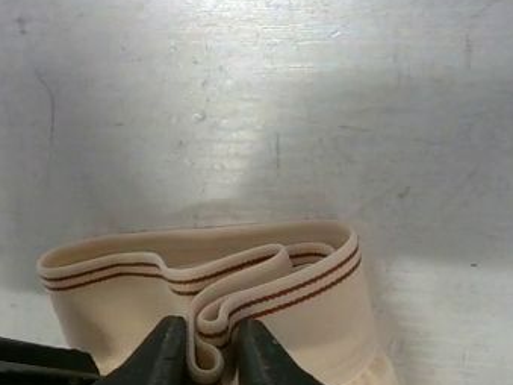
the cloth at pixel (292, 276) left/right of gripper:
Right.
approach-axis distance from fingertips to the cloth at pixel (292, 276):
0.7 centimeters.
